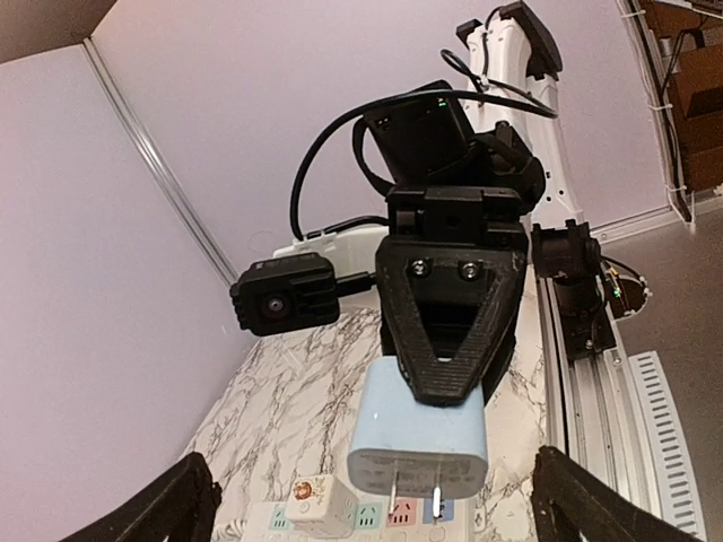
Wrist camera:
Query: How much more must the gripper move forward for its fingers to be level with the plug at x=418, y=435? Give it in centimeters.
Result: About 1.2 cm, forward only.
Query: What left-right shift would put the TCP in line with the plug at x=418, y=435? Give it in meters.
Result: Just about 0.013 m to the right.
